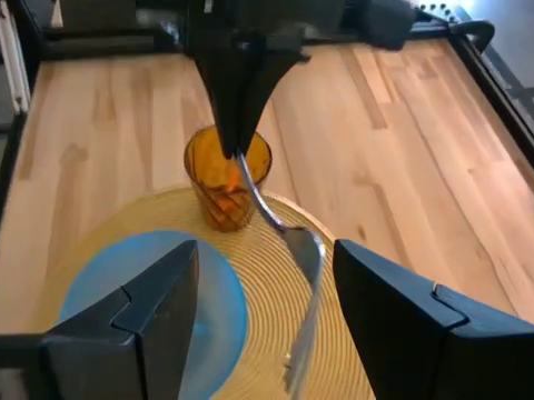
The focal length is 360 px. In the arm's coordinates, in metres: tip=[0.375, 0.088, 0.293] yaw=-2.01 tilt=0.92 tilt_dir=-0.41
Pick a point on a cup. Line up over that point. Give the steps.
Cup: at (224, 195)
Spot straight below the gripper: (261, 375)
Gap right in the picture ≈ -0.034 m
Gap up in the picture ≈ 0.146 m
Picture right, in the arm's axes = (cos(yaw), sin(yaw)) = (cos(-2.01), sin(-2.01)) = (-0.425, -0.905)
Picture up, in the arm's axes = (-sin(yaw), cos(yaw)) = (0.905, -0.425)
Move = gap right * picture right + gap up * picture up = -0.034 * (-0.425, -0.905) + 0.146 * (0.905, -0.425) = (0.147, -0.031) m
Goal = tip + move = (0.375, 0.088) + (0.147, -0.031) = (0.522, 0.057) m
Distance to move = sqrt(0.147^2 + (-0.031)^2) = 0.150 m
Lined up to begin with (within 0.02 m)? 0.150 >= 0.02, so no
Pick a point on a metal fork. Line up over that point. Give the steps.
Metal fork: at (305, 245)
Spot straight below the gripper: (261, 375)
Gap right in the picture ≈ 0.015 m
Gap up in the picture ≈ 0.024 m
Picture right, in the arm's axes = (cos(yaw), sin(yaw)) = (cos(-2.01), sin(-2.01)) = (-0.425, -0.905)
Picture up, in the arm's axes = (-sin(yaw), cos(yaw)) = (0.905, -0.425)
Move = gap right * picture right + gap up * picture up = 0.015 * (-0.425, -0.905) + 0.024 * (0.905, -0.425) = (0.015, -0.024) m
Goal = tip + move = (0.375, 0.088) + (0.015, -0.024) = (0.390, 0.064) m
Distance to move = sqrt(0.015^2 + (-0.024)^2) = 0.028 m
Lined up to begin with (within 0.02 m)? 0.028 >= 0.02, so no
